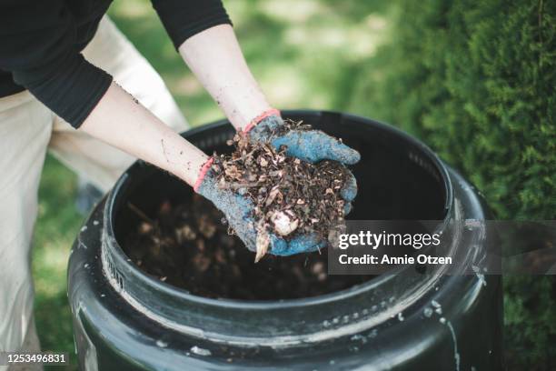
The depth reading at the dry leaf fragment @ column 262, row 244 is 119 cm.
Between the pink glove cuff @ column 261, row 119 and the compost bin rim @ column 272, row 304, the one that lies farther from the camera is the pink glove cuff.
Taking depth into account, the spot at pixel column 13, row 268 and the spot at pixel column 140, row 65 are 45 cm apart.
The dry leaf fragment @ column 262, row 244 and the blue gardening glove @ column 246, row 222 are 5 cm apart.
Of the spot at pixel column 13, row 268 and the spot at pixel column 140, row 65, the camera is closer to the spot at pixel column 13, row 268.
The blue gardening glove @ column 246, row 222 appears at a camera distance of 122 cm.
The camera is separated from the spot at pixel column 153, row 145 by 126 cm.
